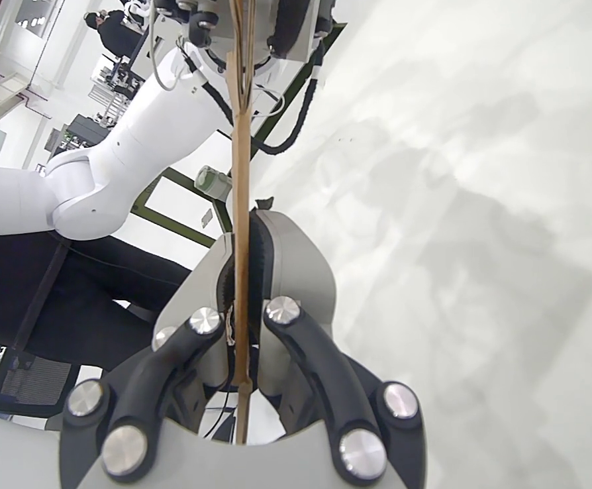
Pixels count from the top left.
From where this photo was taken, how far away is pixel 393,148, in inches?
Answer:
Around 15 in.
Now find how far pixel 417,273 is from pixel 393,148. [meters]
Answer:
Around 0.16 m.
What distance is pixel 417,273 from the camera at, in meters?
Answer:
Around 0.31 m.
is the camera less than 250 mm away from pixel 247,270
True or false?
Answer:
True.
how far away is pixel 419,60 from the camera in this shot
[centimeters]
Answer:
Around 39 cm.
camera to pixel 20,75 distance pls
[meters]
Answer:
Around 4.29 m.
